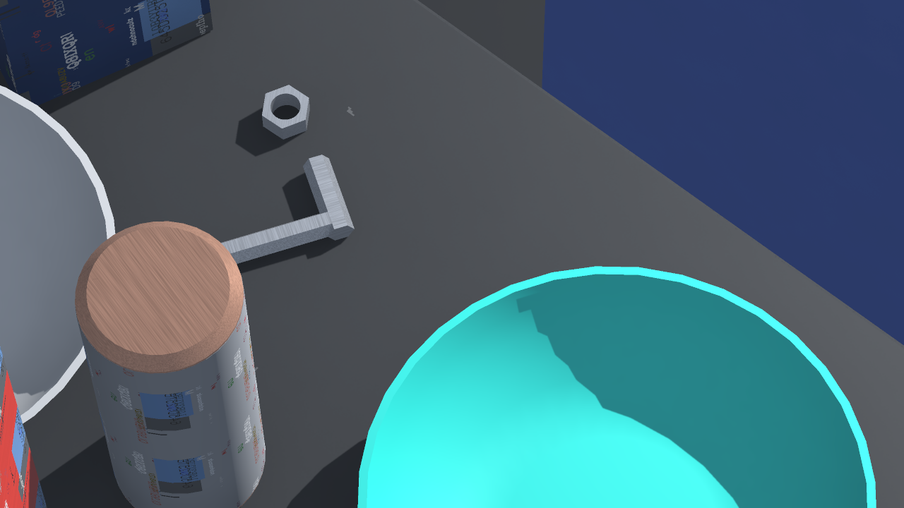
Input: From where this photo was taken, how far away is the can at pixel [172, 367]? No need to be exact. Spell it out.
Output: Three feet.
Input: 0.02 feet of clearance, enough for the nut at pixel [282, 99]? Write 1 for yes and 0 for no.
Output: 0
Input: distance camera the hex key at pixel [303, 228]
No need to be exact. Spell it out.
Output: Four feet.
